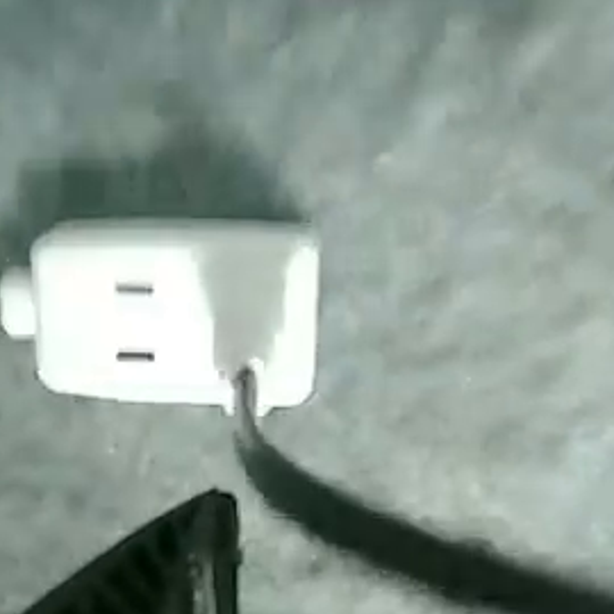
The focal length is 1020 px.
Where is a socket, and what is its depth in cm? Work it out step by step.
Position in the image: (167, 319)
Endpoints: (154, 401), (161, 219)
Apparent size = sqrt((161 - 154)^2 + (401 - 219)^2) = 182 px
Physical size: about 3.1 cm
Distance = focal length * physical size / apparent size = 1020 * 3.1 / 182 = 17.4 cm
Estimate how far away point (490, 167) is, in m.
0.185
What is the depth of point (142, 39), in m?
0.178
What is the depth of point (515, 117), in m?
0.182
